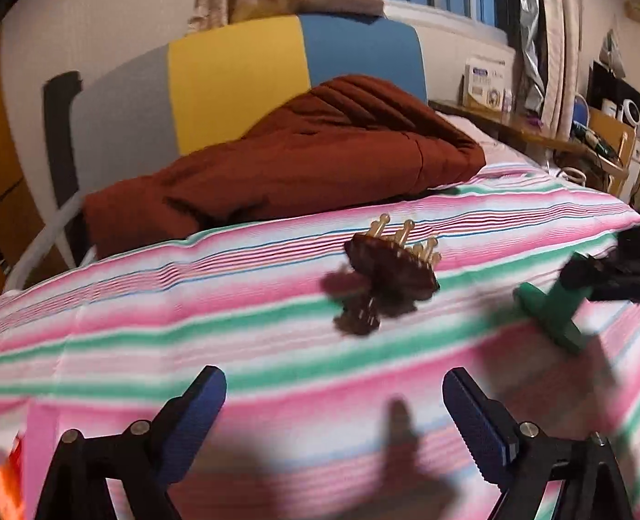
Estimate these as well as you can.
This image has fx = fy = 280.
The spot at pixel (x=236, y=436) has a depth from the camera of 12.0 centimetres.
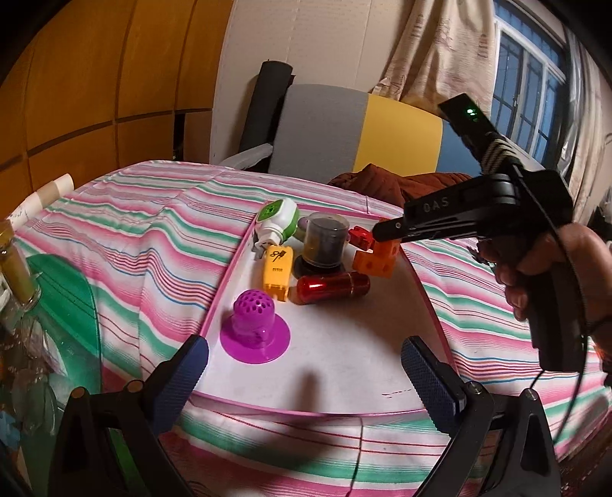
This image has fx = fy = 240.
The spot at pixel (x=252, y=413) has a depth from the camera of 12.1 centimetres.
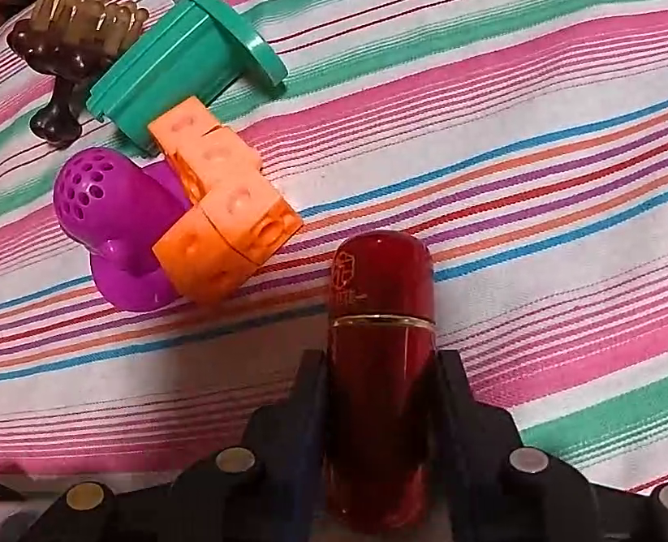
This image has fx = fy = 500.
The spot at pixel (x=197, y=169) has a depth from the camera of 14.2 centimetres.
